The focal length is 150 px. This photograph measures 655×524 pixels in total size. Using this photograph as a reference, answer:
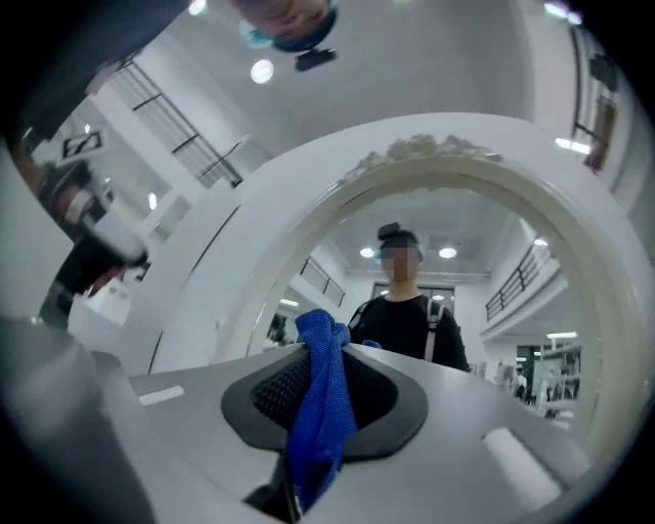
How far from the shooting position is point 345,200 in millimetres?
299

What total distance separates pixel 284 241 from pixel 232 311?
16.2cm

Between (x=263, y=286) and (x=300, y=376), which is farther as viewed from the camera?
(x=263, y=286)

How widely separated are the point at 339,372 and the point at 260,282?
22.6 cm

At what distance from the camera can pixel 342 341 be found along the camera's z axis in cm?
10.1

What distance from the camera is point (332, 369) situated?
0.08 m

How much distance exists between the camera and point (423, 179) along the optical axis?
25.4 centimetres

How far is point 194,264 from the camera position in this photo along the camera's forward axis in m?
0.85

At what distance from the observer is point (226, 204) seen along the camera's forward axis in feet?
3.28

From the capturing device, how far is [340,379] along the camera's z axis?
0.259ft

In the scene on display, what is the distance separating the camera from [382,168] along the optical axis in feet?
0.88

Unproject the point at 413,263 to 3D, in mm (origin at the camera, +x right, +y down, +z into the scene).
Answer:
(364, -5, 600)

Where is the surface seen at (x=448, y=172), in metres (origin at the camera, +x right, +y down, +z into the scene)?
(0.219, -0.166, 0.212)

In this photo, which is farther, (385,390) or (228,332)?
(228,332)

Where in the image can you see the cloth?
[320,410]

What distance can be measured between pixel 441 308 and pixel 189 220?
149.8cm

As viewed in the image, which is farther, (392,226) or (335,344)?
(392,226)

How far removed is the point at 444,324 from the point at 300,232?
0.57 meters
